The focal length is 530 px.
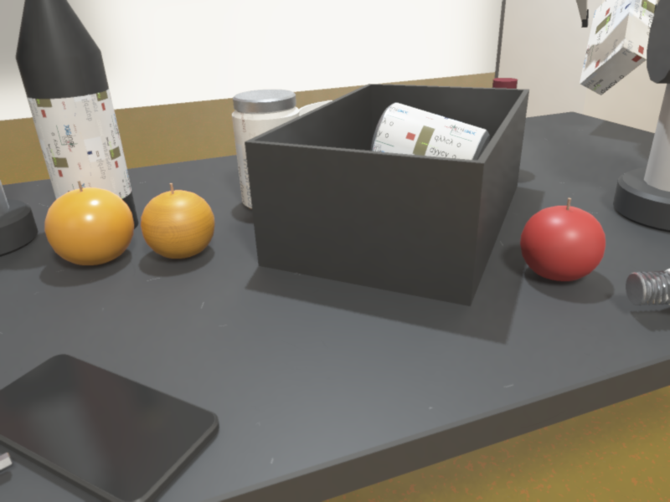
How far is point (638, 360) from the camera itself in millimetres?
362

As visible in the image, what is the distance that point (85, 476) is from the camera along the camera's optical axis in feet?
0.919

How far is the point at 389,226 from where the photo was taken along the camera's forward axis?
0.427 metres

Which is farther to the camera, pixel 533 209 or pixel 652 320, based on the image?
pixel 533 209

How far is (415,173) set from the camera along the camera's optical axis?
0.399m

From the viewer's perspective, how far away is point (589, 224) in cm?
42.7

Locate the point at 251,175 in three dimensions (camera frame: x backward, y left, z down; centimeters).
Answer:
(-46.2, 7.3, -6.6)

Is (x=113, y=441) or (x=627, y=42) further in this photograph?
(x=627, y=42)

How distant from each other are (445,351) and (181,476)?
192 mm

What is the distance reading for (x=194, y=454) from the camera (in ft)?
0.975

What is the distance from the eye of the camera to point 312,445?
0.304m

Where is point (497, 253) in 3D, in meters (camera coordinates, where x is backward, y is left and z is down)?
(-0.510, -0.156, 0.002)

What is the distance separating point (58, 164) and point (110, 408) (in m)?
0.305

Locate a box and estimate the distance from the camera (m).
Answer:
(616, 43), 0.780 m

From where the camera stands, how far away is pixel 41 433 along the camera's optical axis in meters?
0.309

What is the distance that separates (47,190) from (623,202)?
72.0 cm

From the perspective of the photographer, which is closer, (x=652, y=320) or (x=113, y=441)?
(x=113, y=441)

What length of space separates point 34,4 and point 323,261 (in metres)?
0.350
